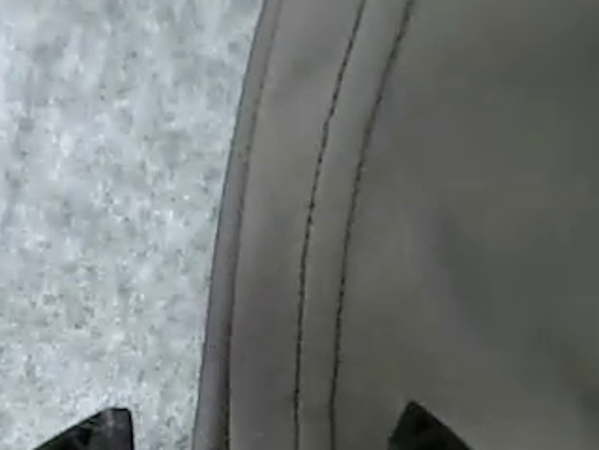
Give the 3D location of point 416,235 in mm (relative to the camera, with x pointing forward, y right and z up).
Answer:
(141, 18, -2)

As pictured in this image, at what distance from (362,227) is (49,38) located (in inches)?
2.23

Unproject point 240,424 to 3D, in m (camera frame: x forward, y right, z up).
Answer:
(0.136, -0.009, -0.032)

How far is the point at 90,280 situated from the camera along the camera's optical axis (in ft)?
0.457

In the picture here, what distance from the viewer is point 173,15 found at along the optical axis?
5.19 inches

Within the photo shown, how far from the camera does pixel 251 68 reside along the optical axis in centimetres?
13.3

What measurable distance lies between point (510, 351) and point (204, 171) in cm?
5.9

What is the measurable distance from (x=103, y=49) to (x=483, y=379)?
8.2cm

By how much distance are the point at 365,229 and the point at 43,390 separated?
0.061 meters

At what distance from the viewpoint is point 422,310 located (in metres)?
0.143

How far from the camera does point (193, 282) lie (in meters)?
0.143

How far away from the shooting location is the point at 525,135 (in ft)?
0.466

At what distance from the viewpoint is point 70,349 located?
0.465ft

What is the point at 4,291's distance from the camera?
137mm

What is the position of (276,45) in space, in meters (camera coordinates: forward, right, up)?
(0.129, -0.004, 0.026)

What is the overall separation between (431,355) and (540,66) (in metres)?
0.048

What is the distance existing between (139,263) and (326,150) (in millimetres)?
36

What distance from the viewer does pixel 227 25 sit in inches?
5.27
